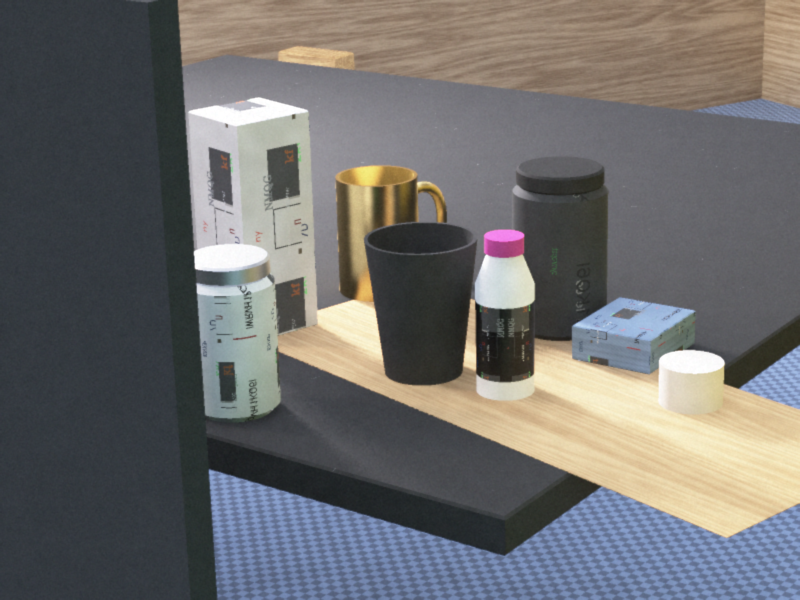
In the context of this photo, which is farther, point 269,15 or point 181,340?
point 269,15

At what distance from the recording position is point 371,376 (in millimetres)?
1435

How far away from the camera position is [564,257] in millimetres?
1470

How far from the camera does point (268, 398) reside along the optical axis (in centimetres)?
135.5

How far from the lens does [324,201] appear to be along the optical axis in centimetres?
193.1

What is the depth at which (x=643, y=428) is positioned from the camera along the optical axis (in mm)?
1321

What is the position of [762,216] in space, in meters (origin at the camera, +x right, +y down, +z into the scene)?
(0.370, -0.085, 1.833)

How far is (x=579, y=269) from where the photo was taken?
147.6 cm

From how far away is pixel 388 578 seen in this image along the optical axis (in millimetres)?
2756

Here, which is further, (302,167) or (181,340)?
(302,167)

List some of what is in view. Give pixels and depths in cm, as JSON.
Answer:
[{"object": "cup", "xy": [422, 298], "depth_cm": 138.0}, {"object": "box", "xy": [632, 335], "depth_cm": 142.4}]

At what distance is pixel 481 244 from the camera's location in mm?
1767

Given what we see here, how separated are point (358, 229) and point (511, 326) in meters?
0.274

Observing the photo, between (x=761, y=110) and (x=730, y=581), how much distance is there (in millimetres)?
3182

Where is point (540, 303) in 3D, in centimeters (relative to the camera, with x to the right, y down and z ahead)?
(11.6, 0.3, 148.8)

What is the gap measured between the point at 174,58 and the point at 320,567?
6.653 feet

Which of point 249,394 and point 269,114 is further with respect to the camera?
point 269,114

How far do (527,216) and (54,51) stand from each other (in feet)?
2.194
